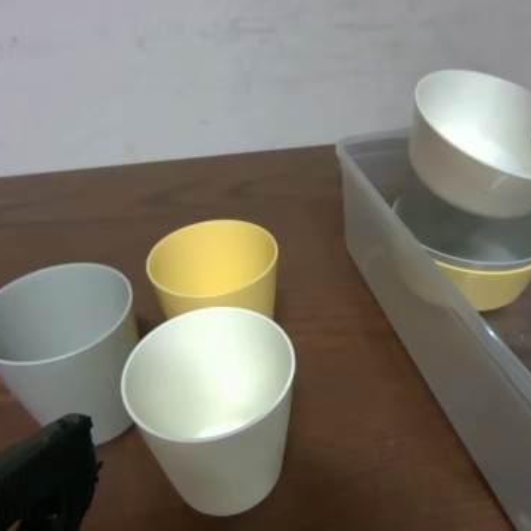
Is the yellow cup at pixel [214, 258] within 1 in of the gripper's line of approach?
No
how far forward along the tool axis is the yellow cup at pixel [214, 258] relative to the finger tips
0.215 m
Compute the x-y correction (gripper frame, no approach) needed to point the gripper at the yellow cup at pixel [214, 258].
Left by 0.066 m, down by 0.062 m
